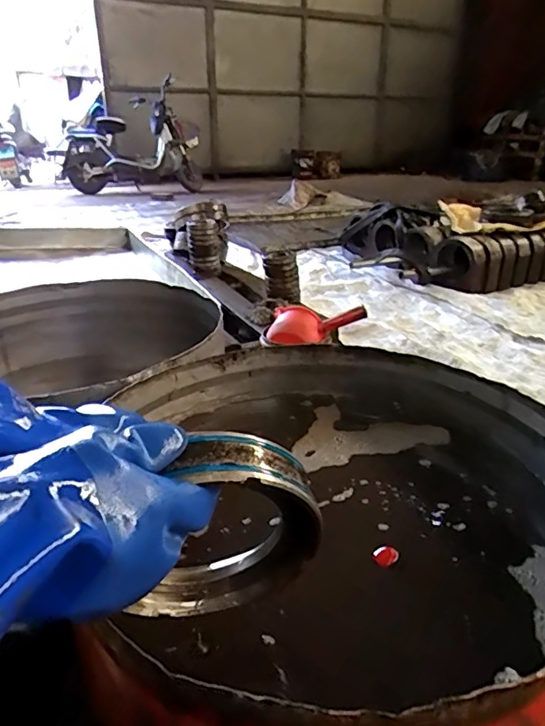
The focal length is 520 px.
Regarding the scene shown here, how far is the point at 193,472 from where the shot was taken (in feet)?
1.05

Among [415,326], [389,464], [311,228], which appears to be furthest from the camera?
[311,228]

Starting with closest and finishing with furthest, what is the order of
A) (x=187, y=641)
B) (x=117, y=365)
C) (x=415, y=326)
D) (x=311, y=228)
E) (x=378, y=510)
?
(x=187, y=641) → (x=378, y=510) → (x=117, y=365) → (x=415, y=326) → (x=311, y=228)

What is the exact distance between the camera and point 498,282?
6.021ft

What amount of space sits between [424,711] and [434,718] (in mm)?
12

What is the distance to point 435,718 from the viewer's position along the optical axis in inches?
12.32

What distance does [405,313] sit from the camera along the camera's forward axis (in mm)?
1770

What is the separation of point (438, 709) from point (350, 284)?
68.36 inches

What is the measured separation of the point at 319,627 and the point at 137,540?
10.97 inches

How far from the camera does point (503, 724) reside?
1.096 feet

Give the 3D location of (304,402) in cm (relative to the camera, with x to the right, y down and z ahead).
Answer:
(5.0, 6.1, 81.7)

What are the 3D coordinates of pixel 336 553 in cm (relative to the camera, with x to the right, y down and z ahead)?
(6.5, 19.4, 53.2)

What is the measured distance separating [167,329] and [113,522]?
35.91 inches

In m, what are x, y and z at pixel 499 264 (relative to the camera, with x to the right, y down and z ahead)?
(0.775, -0.338, 1.794)

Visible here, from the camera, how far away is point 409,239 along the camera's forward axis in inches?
77.40

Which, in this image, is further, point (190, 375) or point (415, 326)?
point (415, 326)

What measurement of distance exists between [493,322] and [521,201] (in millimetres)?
468

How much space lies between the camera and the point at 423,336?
163.9 cm

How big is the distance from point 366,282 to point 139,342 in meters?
1.08

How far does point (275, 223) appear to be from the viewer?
8.973 ft

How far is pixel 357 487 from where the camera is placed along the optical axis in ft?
2.07

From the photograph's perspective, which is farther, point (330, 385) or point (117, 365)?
point (117, 365)

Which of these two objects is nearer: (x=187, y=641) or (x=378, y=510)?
(x=187, y=641)
